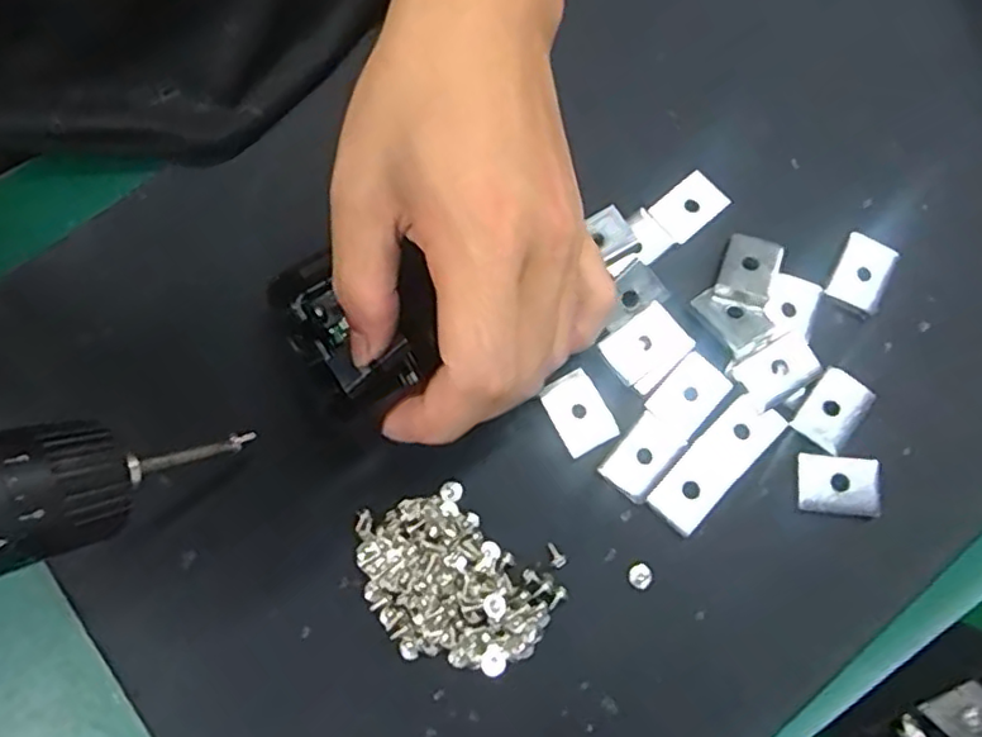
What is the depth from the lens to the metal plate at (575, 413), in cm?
26.1
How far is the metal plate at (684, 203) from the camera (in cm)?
28.1
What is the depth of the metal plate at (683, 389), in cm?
26.0
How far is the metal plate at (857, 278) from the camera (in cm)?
27.5
